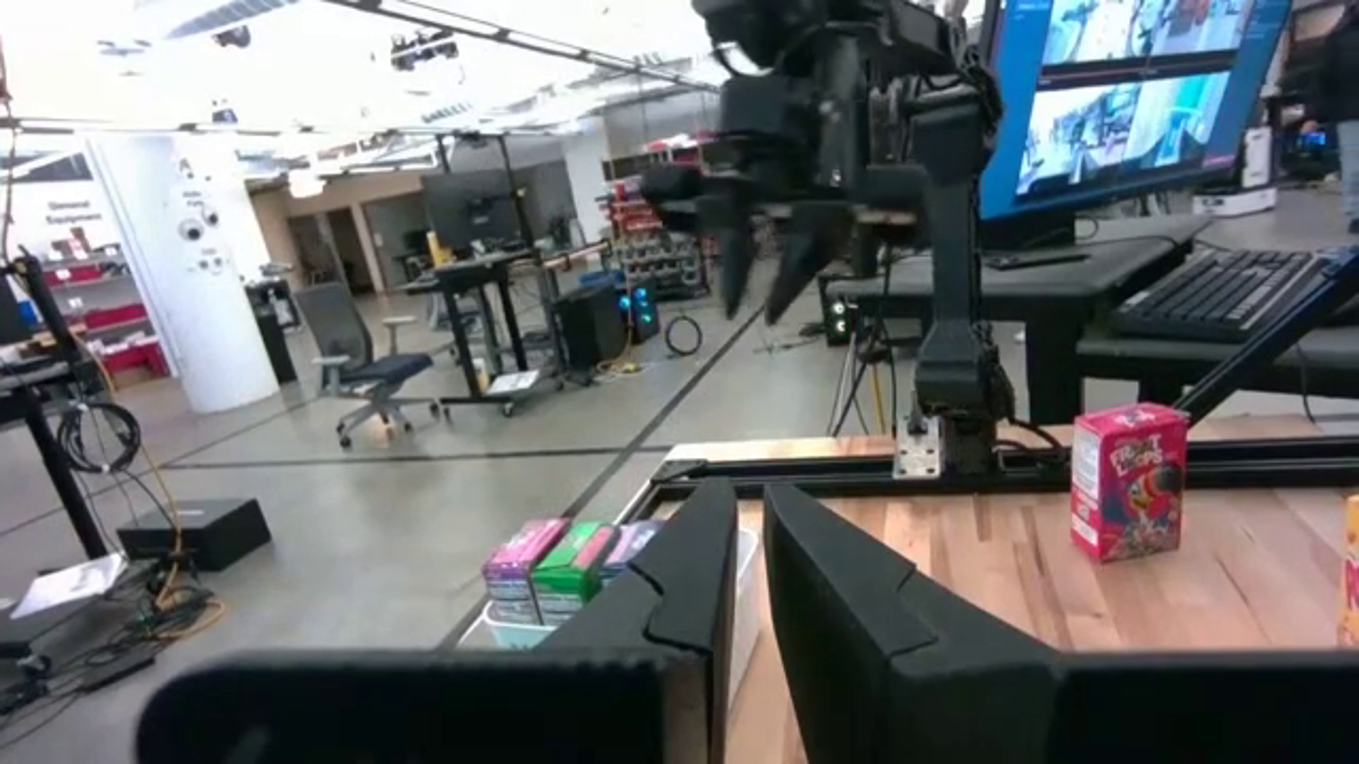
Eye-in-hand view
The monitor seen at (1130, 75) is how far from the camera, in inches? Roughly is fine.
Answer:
About 33 in.
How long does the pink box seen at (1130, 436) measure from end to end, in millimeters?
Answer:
About 120 mm.
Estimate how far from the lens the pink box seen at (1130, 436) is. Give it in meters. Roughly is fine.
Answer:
About 0.51 m.
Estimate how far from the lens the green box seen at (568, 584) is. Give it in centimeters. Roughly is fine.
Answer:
About 48 cm.
